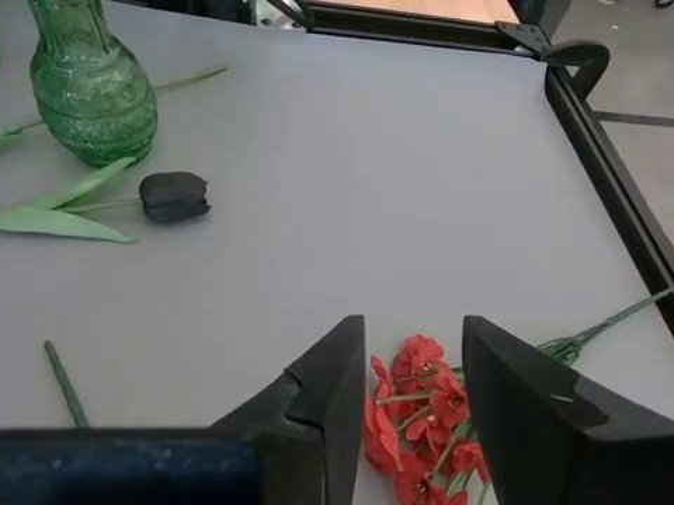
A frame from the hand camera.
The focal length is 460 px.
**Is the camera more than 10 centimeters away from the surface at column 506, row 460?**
Nope.

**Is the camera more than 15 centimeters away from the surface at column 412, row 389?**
Yep.

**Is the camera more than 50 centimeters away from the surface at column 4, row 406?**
Nope.

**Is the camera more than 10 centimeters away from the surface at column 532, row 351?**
Nope.

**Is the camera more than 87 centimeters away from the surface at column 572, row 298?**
Nope.

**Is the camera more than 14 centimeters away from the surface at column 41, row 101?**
Yep.

